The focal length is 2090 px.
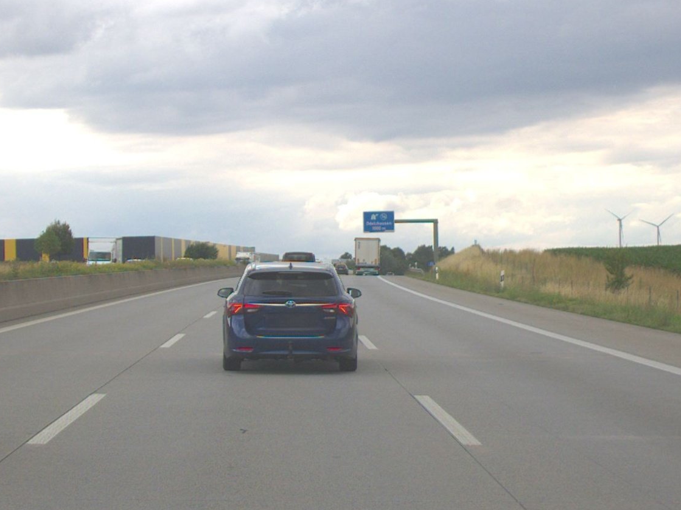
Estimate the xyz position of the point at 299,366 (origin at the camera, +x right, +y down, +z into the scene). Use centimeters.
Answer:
(-55, 149, 2818)

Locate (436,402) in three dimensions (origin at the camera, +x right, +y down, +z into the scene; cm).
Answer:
(99, 152, 2175)

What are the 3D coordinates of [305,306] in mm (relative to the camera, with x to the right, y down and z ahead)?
(-419, 617, 25125)

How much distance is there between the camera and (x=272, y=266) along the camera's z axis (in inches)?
1013

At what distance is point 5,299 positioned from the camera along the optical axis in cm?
4500

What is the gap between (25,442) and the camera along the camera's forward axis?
16672 millimetres

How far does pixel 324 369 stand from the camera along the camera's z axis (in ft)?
90.6

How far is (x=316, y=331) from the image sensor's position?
2489 centimetres

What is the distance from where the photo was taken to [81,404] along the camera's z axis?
68.5 ft

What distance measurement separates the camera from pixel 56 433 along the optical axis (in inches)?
682

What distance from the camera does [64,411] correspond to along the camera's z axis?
20.0 meters

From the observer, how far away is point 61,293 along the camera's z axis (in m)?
55.5
